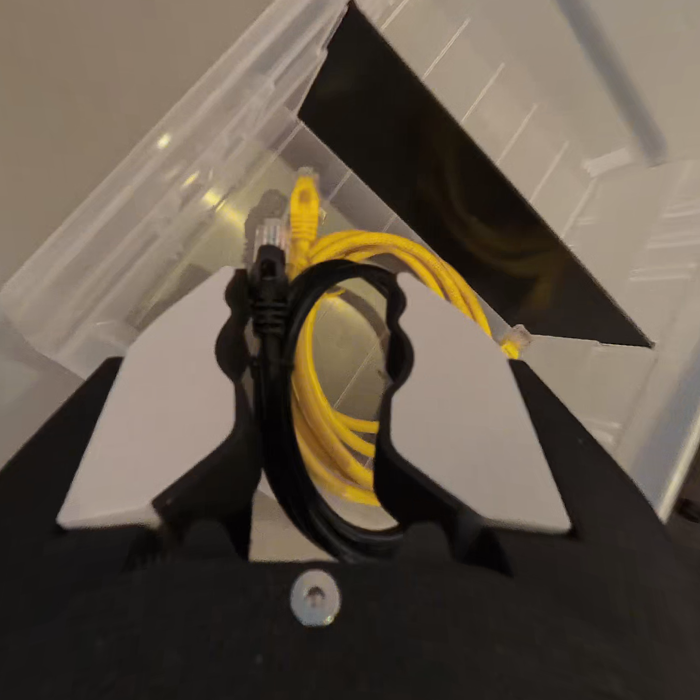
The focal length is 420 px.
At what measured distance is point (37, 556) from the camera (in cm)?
5.6

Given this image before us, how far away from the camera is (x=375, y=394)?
0.232 metres

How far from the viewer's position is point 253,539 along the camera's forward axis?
21.1 cm

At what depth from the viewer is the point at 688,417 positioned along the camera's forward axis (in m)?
0.182

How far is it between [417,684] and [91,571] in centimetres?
4.2

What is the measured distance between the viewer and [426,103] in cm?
14.7

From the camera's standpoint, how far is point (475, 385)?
0.088 meters

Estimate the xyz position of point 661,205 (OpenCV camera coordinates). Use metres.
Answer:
(0.180, -0.086, 0.249)

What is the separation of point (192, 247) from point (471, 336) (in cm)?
14.1

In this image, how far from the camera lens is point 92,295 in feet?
0.466

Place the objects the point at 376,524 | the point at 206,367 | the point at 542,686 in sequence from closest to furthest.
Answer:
the point at 542,686, the point at 206,367, the point at 376,524

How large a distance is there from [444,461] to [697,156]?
29.0 cm

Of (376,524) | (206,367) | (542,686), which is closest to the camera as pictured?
(542,686)

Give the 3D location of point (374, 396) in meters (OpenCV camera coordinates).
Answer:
(0.013, 0.024, 0.232)

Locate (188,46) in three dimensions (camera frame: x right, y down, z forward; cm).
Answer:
(-7.5, -14.2, 17.6)

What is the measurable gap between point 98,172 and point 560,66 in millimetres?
296

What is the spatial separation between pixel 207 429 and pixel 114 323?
0.123 meters

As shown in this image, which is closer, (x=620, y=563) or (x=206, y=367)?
(x=620, y=563)

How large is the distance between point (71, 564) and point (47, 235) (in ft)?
0.516

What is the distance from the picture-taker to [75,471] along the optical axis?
0.217 ft

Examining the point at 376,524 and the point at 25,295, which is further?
the point at 376,524

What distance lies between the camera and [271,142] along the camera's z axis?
19.6 cm
